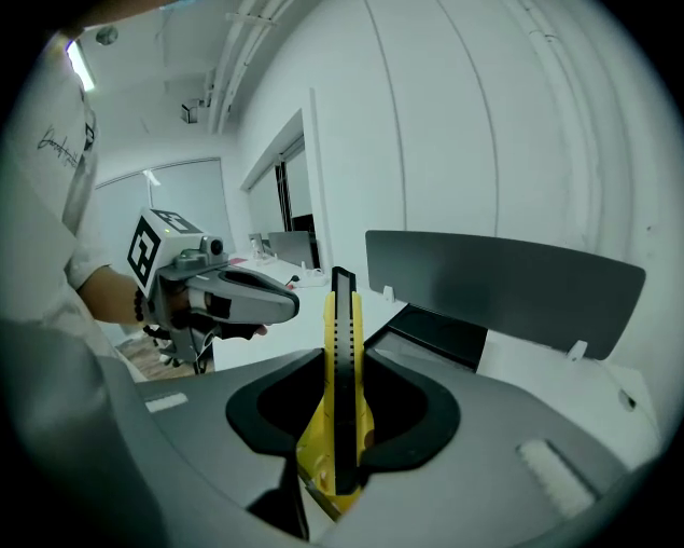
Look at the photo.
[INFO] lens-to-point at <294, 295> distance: 158 millimetres.
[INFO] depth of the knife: 110 millimetres.
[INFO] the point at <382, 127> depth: 476 millimetres.
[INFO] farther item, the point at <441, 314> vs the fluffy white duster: Not in this picture.
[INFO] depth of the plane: Not in frame.
